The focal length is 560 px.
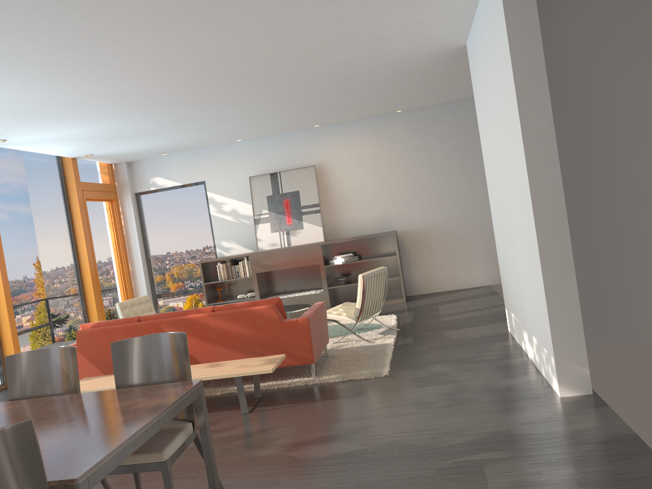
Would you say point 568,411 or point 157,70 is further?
point 157,70

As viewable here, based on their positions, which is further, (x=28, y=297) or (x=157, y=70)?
(x=28, y=297)

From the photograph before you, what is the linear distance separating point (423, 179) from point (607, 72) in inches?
195

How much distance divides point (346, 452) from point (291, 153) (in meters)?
7.06

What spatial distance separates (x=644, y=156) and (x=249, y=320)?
372cm

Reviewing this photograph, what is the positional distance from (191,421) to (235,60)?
3.54 m

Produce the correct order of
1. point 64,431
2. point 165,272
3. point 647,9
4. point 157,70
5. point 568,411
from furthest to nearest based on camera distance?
point 165,272
point 157,70
point 647,9
point 568,411
point 64,431

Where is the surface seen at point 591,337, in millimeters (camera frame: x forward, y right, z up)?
(4911, 2306, -854)

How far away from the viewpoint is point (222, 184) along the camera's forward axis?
33.6 feet

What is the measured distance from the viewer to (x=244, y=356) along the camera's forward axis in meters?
5.33

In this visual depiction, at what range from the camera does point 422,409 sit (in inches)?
163

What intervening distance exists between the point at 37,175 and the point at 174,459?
7.02m

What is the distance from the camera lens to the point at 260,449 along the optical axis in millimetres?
3865

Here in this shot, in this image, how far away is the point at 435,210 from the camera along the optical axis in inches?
381

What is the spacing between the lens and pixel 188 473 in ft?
12.0

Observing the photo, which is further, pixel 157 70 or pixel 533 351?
pixel 157 70

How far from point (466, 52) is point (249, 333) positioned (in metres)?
3.98

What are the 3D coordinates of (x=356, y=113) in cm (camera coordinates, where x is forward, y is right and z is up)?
(915, 50, 204)

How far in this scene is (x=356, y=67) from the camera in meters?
6.37

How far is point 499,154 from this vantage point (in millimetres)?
5004

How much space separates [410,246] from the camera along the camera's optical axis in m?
9.77

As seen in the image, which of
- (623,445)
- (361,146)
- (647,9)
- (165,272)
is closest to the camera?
(623,445)

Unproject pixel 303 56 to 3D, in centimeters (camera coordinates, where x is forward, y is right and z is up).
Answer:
(566, -23, 183)
